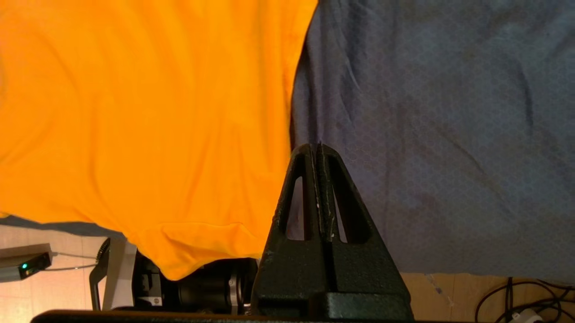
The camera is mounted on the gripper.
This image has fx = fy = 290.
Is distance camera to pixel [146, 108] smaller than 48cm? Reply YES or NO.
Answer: YES.
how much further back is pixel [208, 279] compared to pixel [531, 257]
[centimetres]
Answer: 44.6cm.
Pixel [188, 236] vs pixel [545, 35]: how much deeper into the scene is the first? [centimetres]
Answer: 7.9cm.
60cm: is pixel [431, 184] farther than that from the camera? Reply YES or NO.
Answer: NO.
